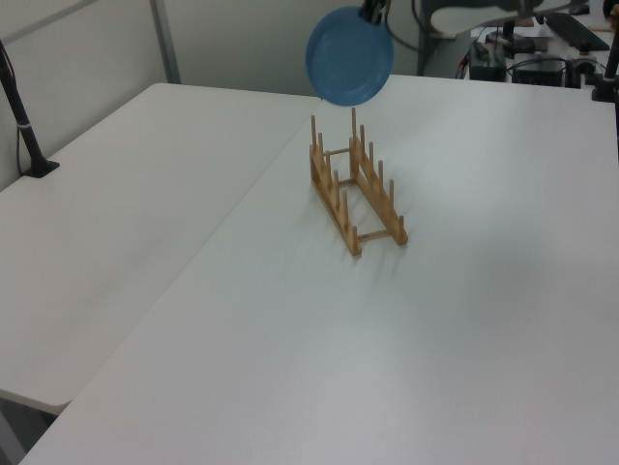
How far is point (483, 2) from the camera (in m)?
0.90
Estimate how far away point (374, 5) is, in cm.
112.0
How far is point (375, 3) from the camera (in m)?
1.12
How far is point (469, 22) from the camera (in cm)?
94.0
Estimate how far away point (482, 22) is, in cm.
94.1
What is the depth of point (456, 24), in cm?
94.6
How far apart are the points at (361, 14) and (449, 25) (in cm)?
31.6
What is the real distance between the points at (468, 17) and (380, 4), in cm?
24.2
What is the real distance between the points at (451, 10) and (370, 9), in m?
0.29
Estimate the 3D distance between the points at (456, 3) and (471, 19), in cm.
3.8
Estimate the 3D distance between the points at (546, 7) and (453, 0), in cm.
13.8
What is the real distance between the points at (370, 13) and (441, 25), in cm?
22.5
